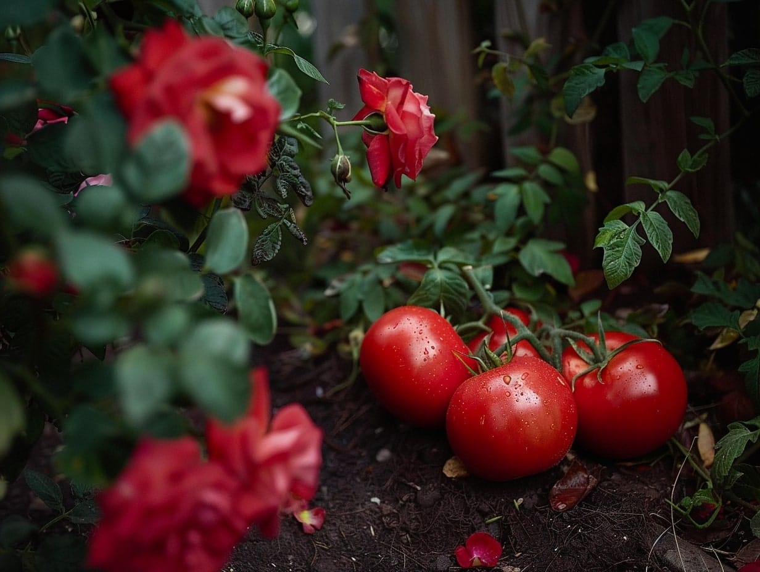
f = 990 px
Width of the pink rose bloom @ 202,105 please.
7.1 cm.
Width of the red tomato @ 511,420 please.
7.7 cm.
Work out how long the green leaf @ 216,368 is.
4.0 cm.
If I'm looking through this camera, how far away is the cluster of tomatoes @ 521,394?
57.9 cm.
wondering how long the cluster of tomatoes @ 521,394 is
19.8 cm.
